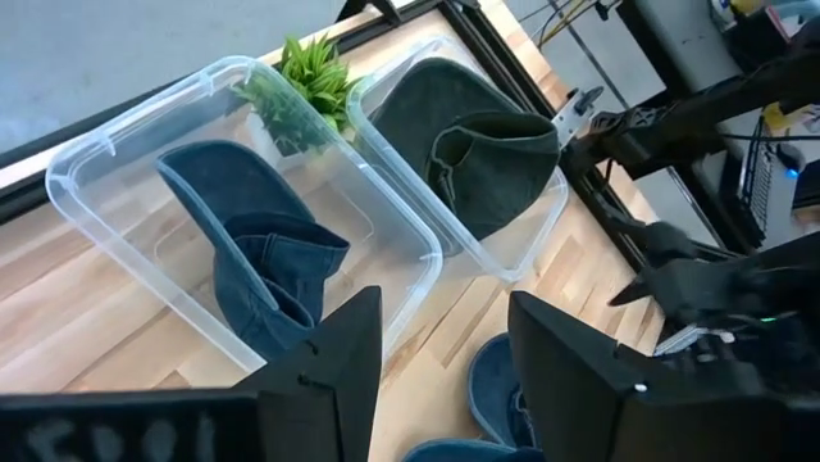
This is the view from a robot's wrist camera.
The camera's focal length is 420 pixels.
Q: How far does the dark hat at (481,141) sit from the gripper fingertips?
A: 397 mm.
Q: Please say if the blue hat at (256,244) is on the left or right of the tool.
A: Left.
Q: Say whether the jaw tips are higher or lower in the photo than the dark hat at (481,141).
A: Lower.
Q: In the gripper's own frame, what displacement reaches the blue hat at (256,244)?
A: Left: 160 mm; down: 88 mm; forward: 270 mm.
